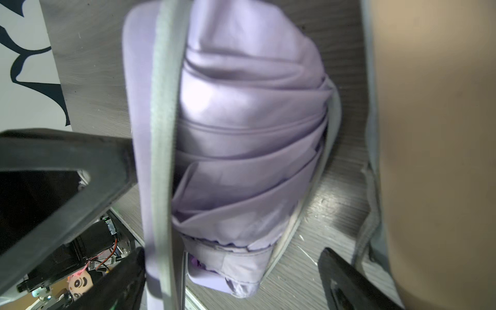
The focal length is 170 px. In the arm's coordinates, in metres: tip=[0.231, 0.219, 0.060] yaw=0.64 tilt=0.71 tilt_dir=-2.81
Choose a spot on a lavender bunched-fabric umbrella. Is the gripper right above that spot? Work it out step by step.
Lavender bunched-fabric umbrella: at (245, 32)
Where the gripper would land: (280, 215)
Offset right in the image ≈ 0.013 m (measured in the arm's xy plane; from this camera angle, the point appears left of the landing spot)
Offset up in the image ≈ 0.093 m
Image right, in the arm's axes = (cos(yaw), sin(yaw)) = (cos(0.64), sin(0.64)) = (0.802, 0.597)
Image up, in the arm's axes = (-sin(yaw), cos(yaw)) = (-0.597, 0.802)
Move = offset right * image right + offset up * image up = 0.013 * (0.802, 0.597) + 0.093 * (-0.597, 0.802) = (-0.045, 0.082) m
Goal = tip + move = (0.231, 0.219) + (-0.045, 0.082) = (0.186, 0.301) m
Length of the move = sqrt((-0.045)^2 + 0.082^2) = 0.094 m
Lined up (within 0.02 m)? 0.094 >= 0.02, so no
